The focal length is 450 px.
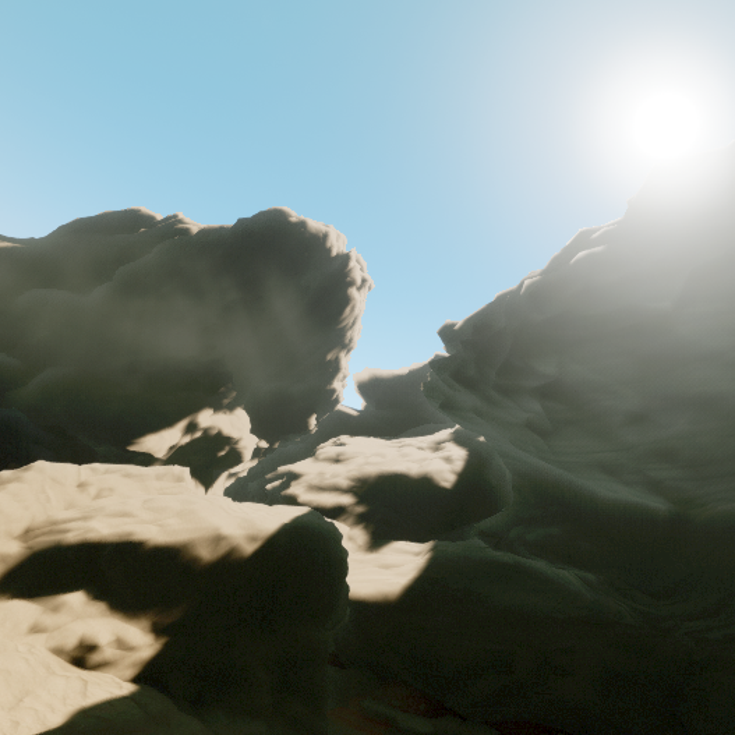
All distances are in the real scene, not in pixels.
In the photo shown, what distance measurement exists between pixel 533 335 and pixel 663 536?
11671 mm

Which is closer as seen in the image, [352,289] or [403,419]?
[352,289]

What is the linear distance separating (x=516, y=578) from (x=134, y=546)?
18.9 metres

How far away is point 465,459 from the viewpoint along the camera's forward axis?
34.9 metres

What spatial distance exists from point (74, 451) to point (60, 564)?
22105 mm

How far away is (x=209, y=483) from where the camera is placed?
3297 cm

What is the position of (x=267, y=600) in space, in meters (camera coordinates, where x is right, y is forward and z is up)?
(-1.98, 9.12, -4.60)

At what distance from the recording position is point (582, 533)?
17513mm

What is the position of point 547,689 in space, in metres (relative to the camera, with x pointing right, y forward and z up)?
(6.96, 17.43, -12.40)

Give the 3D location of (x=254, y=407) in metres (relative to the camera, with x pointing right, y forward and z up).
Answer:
(-11.09, 44.62, -3.90)

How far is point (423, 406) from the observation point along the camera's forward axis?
64.7 meters

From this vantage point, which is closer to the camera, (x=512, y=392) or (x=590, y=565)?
(x=512, y=392)

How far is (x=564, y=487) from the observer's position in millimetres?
19554

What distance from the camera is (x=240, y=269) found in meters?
35.7

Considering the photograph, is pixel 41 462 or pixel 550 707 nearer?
pixel 41 462

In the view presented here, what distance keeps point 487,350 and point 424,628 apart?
14707mm

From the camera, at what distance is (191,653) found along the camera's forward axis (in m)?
7.89

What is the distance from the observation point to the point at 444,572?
2281 cm

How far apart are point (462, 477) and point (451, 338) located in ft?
71.9

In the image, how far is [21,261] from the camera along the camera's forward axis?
40.7 meters

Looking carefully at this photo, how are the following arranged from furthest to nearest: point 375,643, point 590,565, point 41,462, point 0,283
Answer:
point 0,283 → point 375,643 → point 590,565 → point 41,462

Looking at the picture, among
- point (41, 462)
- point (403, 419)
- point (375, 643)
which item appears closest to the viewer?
point (41, 462)

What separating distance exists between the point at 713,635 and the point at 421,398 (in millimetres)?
49979
